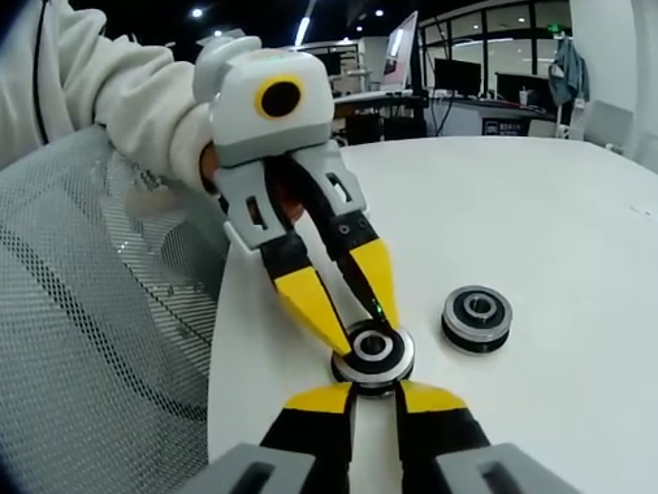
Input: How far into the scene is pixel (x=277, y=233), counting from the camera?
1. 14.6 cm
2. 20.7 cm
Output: 1
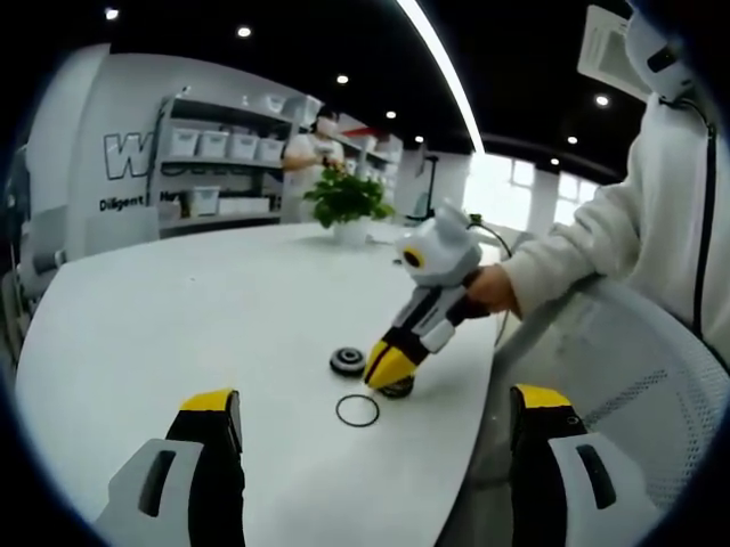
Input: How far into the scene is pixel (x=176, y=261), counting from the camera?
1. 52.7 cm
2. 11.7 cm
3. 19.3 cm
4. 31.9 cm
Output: 1
